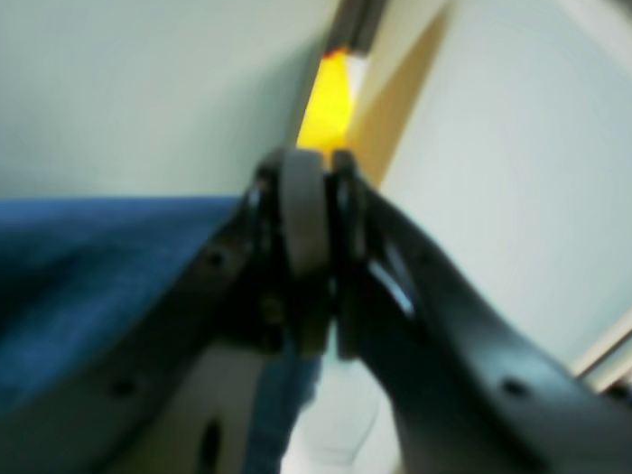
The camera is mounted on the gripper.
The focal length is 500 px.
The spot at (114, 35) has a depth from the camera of 359 millimeters.
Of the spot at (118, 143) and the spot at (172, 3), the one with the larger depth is the spot at (118, 143).
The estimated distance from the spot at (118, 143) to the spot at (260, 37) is 145 millimeters.
